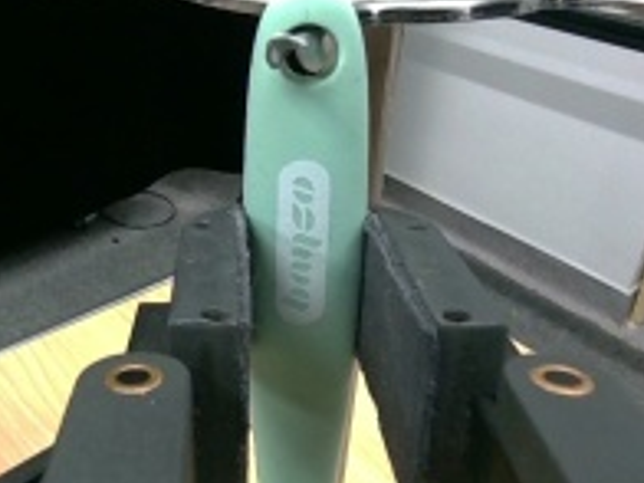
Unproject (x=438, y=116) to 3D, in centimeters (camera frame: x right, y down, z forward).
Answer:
(27.9, -30.5, 177.4)

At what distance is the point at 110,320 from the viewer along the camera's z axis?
632 millimetres

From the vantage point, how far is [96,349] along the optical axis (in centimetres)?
60.1

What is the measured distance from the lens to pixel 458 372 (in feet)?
0.255

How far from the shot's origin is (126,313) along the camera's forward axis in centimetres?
64.0

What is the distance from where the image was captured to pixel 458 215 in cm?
185.3

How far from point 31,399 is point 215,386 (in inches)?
20.96

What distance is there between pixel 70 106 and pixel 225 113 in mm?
500

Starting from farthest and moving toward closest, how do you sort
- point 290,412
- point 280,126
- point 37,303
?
1. point 37,303
2. point 290,412
3. point 280,126

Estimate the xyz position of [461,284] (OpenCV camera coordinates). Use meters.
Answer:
(0.016, 0.005, 0.085)

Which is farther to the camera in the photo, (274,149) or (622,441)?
(274,149)

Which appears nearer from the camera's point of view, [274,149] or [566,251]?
[274,149]

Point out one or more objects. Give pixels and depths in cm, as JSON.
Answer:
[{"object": "spatula", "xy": [303, 234], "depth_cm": 10.0}]

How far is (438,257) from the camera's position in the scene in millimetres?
92

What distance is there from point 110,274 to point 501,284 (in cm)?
94.3

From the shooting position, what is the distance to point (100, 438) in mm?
60

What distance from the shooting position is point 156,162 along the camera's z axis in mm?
1890

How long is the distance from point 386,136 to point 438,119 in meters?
0.143
